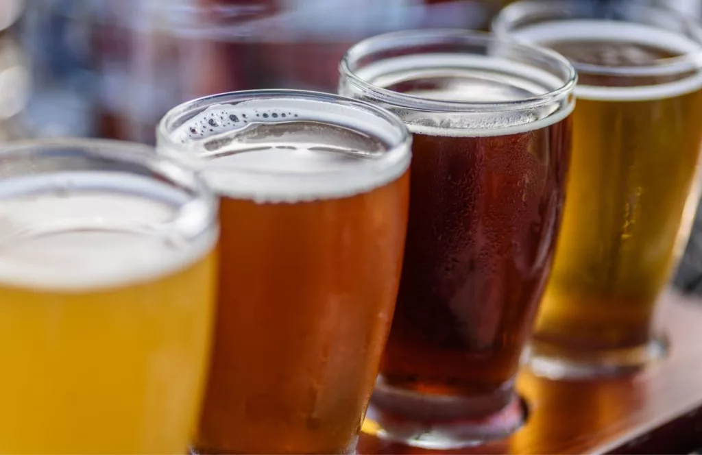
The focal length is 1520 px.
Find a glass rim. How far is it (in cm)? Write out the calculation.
Pixel: (236, 96)
Edges: (163, 116), (411, 137)
Size in the image = √((411 − 163)² + (137 − 116)²) = 249 px
True size ≈ 5.9 cm
Distance = focal length × true size / size in the image = 1520 × 5.9 / 249 = 36.0 cm
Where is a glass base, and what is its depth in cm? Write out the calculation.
Pixel: (442, 419)
Edges: (367, 419), (524, 419)
Size in the image = 524 − 367 = 157 px
True size ≈ 4.2 cm
Distance = focal length × true size / size in the image = 1520 × 4.2 / 157 = 40.7 cm
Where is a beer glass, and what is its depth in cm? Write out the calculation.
Pixel: (465, 223)
Edges: (454, 445), (476, 35)
Size in the image = √((476 − 454)² + (445 − 35)²) = 411 px
True size ≈ 10.6 cm
Distance = focal length × true size / size in the image = 1520 × 10.6 / 411 = 39.2 cm
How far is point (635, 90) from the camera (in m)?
0.42
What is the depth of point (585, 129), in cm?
42.1
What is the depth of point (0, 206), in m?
0.33
